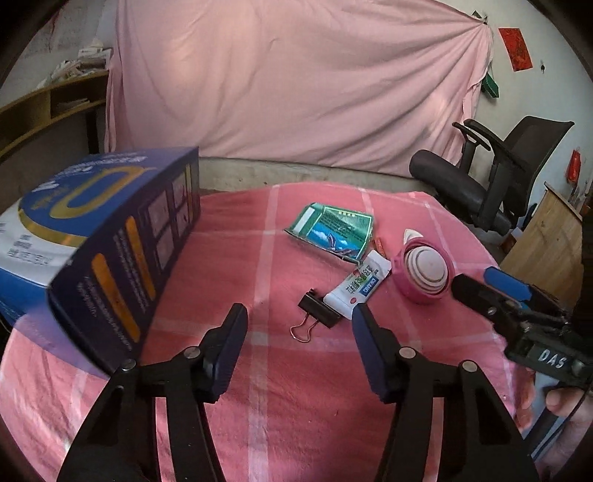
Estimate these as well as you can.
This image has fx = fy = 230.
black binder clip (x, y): x=317, y=313
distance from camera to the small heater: Not visible.
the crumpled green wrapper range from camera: 0.197 m.
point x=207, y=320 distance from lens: 0.123 m.
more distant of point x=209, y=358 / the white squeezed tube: The white squeezed tube.
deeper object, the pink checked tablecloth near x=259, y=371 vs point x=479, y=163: Point x=479, y=163.
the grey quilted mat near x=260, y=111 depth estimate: Grey quilted mat not found.
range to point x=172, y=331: 0.112 m.
